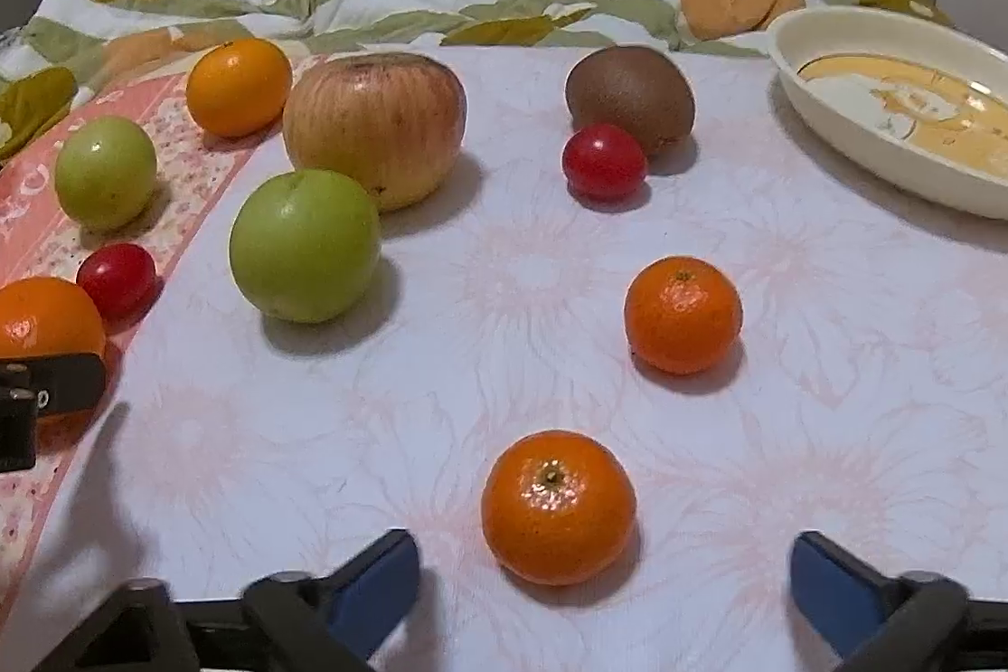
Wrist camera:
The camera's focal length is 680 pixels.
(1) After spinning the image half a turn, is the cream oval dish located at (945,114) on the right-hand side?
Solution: no
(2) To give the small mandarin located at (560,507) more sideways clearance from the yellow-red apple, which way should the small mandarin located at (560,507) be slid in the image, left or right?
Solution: right
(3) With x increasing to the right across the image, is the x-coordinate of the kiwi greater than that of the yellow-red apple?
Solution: yes
